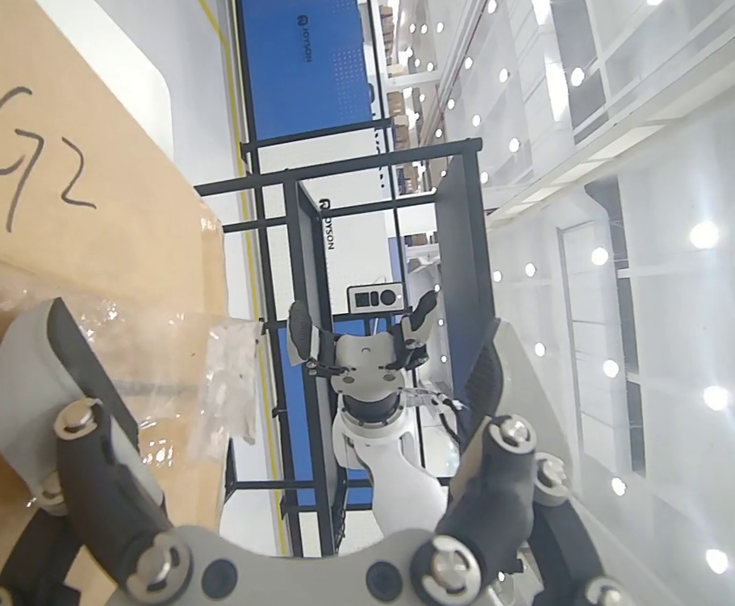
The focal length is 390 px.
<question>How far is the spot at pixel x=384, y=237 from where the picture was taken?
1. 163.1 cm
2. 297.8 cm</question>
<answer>2</answer>
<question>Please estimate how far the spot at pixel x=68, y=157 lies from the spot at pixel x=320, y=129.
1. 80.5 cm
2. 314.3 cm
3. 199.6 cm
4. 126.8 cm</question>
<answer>2</answer>
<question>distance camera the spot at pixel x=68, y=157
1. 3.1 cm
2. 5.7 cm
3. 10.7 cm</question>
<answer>3</answer>
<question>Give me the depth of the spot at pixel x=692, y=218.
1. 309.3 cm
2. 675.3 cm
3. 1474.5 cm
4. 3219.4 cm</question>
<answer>1</answer>
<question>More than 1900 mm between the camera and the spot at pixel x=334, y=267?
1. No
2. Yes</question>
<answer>2</answer>
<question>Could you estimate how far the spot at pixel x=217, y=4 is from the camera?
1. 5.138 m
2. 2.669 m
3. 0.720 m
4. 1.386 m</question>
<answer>2</answer>
